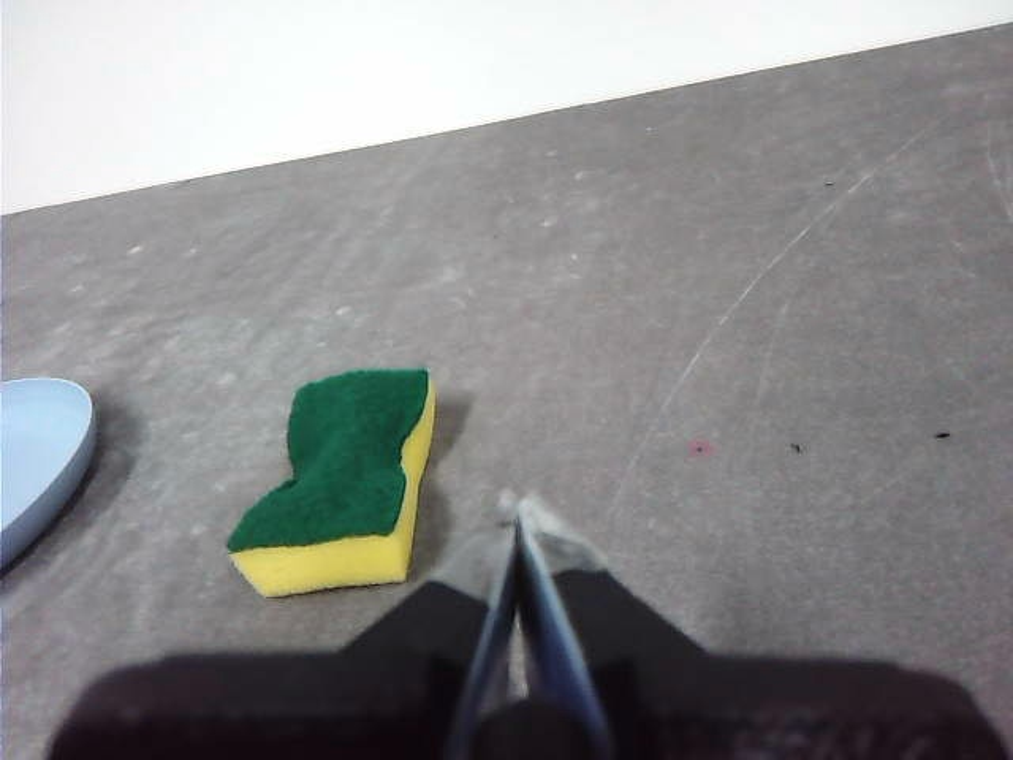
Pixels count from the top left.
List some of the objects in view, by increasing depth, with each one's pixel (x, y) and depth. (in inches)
- green and yellow sponge: [360, 440]; 11.8 in
- light blue plate: [48, 426]; 16.4 in

